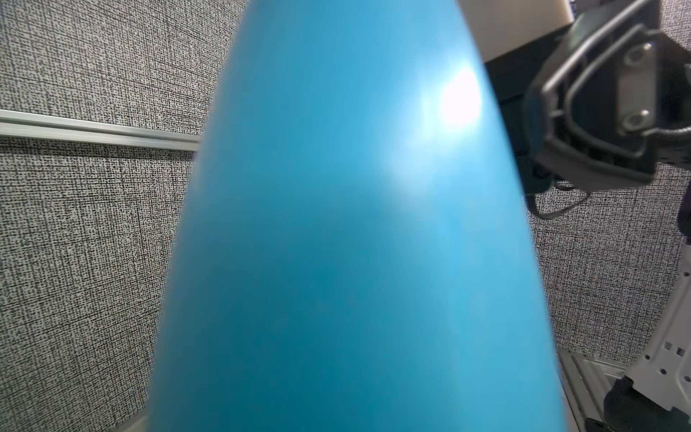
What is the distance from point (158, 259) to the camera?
0.471 m

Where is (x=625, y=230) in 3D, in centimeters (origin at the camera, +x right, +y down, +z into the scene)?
(59.4, 2.1, 52.4)

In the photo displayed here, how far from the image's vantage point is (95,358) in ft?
1.337

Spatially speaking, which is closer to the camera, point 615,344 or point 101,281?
point 101,281

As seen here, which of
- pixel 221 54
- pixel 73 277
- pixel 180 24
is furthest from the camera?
pixel 221 54

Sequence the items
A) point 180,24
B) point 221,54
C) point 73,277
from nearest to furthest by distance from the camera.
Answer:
point 73,277 < point 180,24 < point 221,54

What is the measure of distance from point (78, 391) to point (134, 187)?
1.063 feet

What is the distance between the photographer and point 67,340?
1.247 ft

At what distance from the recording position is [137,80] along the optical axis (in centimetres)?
41.9

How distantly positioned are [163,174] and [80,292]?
220 millimetres

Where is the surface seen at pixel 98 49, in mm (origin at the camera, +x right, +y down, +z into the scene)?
(-397, -250, 376)

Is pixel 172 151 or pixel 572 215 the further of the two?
pixel 572 215

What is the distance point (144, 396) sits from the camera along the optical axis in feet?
1.522

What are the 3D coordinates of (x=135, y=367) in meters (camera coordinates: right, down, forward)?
(-0.413, 0.260, 0.455)

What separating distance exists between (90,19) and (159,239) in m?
0.337

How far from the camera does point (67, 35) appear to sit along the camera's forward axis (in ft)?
1.146

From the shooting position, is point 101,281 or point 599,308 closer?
point 101,281

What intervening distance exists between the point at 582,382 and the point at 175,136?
94.6cm

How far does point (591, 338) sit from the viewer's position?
1.874 ft

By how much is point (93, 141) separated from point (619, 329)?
107.9 centimetres

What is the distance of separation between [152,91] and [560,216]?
2.930 feet

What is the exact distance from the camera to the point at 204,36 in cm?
51.1

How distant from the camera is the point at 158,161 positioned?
1.504 ft
